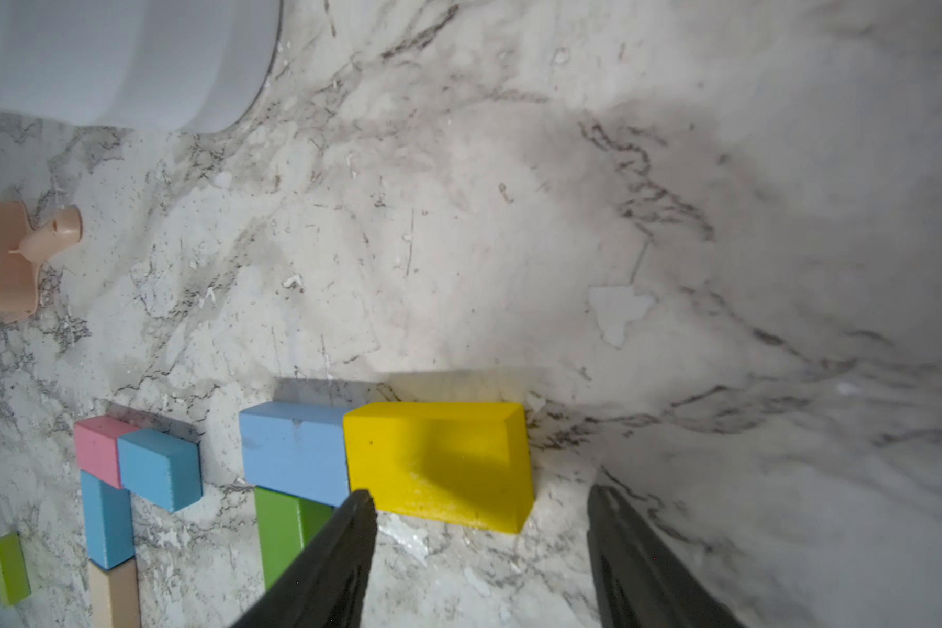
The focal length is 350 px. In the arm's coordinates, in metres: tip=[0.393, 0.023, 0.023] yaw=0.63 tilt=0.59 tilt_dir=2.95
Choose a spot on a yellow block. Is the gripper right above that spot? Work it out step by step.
Yellow block: at (439, 462)
Where the gripper would land: (478, 508)
Offset right in the picture ~ -0.012 m
Offset up in the picture ~ 0.009 m
Picture right, in the arm's axes = (cos(yaw), sin(yaw)) = (cos(0.63), sin(0.63)) = (0.808, 0.589)
Picture up, in the arm's axes = (-sin(yaw), cos(yaw)) = (-0.589, 0.808)
Move = offset right * picture right + offset up * picture up = -0.012 * (0.808, 0.589) + 0.009 * (-0.589, 0.808) = (-0.015, 0.000) m
New position = tip + move = (0.393, 0.023) + (-0.015, 0.000) = (0.378, 0.023) m
Distance to move = sqrt((-0.015)**2 + 0.000**2) = 0.015 m
Lined up (within 0.02 m)? 0.015 < 0.02, so yes
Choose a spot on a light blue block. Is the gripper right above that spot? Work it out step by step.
Light blue block: at (295, 449)
Where the gripper would land: (478, 508)
Offset right in the picture ~ -0.077 m
Offset up in the picture ~ 0.000 m
Picture right, in the arm's axes = (cos(yaw), sin(yaw)) = (cos(0.63), sin(0.63)) = (0.808, 0.589)
Picture up, in the arm's axes = (-sin(yaw), cos(yaw)) = (-0.589, 0.808)
Move = offset right * picture right + offset up * picture up = -0.077 * (0.808, 0.589) + 0.000 * (-0.589, 0.808) = (-0.062, -0.045) m
New position = tip + move = (0.393, 0.023) + (-0.062, -0.045) = (0.331, -0.022) m
Distance to move = sqrt((-0.062)**2 + (-0.045)**2) = 0.077 m
Lined up (within 0.02 m)? 0.077 >= 0.02, so no
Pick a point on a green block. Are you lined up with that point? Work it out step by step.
Green block: at (281, 530)
Where the gripper would land: (478, 508)
Offset right in the picture ~ -0.088 m
Offset up in the picture ~ -0.034 m
Picture right, in the arm's axes = (cos(yaw), sin(yaw)) = (cos(0.63), sin(0.63)) = (0.808, 0.589)
Picture up, in the arm's axes = (-sin(yaw), cos(yaw)) = (-0.589, 0.808)
Move = offset right * picture right + offset up * picture up = -0.088 * (0.808, 0.589) + (-0.034) * (-0.589, 0.808) = (-0.051, -0.079) m
New position = tip + move = (0.393, 0.023) + (-0.051, -0.079) = (0.342, -0.056) m
Distance to move = sqrt((-0.051)**2 + (-0.079)**2) = 0.094 m
Lined up (within 0.02 m)? 0.094 >= 0.02, so no
